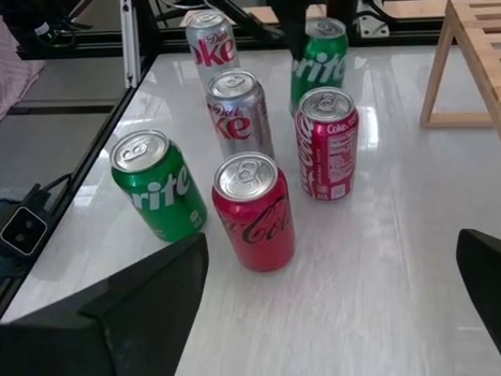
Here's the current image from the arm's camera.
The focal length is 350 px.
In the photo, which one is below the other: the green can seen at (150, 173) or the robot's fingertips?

the robot's fingertips

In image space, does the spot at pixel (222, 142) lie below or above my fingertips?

above

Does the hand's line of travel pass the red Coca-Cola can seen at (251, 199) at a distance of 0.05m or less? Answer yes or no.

no

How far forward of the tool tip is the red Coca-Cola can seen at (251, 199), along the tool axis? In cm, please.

approximately 16.3cm

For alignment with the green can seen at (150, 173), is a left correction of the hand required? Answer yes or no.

yes

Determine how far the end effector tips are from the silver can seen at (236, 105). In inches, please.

approximately 11.6in

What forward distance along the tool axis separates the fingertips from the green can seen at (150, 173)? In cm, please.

approximately 20.1cm

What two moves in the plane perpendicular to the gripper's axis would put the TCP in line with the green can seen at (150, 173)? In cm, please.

left by 14.5cm and down by 3.8cm

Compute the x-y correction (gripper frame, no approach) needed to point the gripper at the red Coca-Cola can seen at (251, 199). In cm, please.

left by 5.0cm and down by 4.8cm

